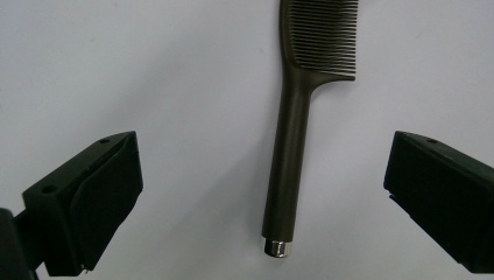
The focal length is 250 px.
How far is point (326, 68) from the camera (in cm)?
16.7
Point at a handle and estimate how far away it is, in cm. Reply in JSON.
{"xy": [280, 212], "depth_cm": 14.7}
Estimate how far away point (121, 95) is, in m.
0.168
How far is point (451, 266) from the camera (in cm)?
16.7
